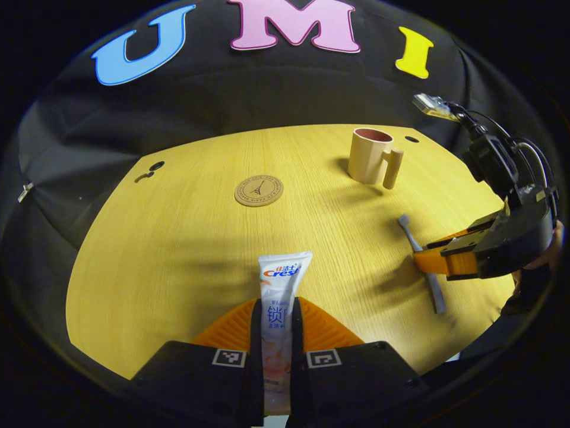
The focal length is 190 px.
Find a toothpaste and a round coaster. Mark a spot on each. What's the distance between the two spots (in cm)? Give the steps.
Toothpaste: at (283, 268), depth ≈ 15.3 cm
Round coaster: at (259, 189), depth ≈ 34.8 cm
Offset across the image ≈ 11.5 cm
Depth offset = 34.8 − 15.3 = 19.5 cm
Distance = √(offset across the image² + depth offset²) = √(11.5² + 19.5²) = 22.6 cm
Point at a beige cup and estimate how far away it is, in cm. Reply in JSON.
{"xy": [373, 152], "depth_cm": 27.7}
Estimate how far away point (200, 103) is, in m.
0.420
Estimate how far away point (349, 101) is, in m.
0.470
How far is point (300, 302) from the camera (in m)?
0.130
